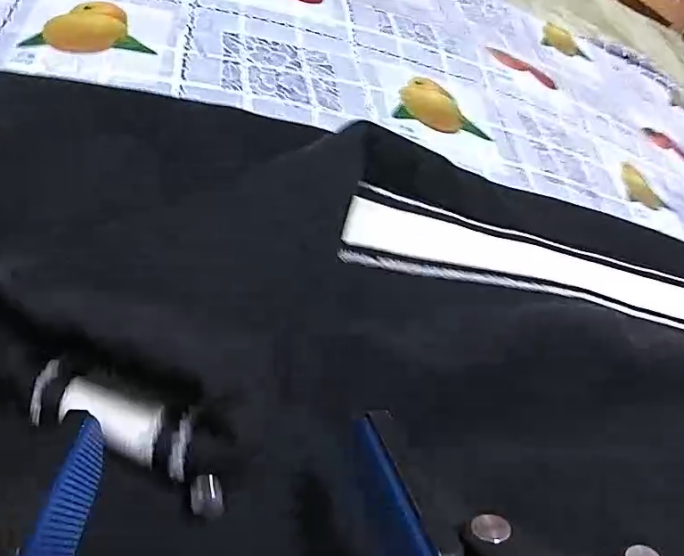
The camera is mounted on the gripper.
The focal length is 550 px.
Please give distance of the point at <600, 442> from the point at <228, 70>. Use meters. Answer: 0.298
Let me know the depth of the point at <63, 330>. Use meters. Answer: 0.149
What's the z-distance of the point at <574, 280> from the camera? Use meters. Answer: 0.306
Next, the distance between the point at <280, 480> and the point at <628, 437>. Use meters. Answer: 0.196
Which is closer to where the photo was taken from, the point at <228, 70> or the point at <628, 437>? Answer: point at <628, 437>
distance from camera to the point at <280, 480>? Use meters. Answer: 0.167
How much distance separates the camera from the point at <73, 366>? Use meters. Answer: 0.150
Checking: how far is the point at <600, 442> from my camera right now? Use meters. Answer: 0.245
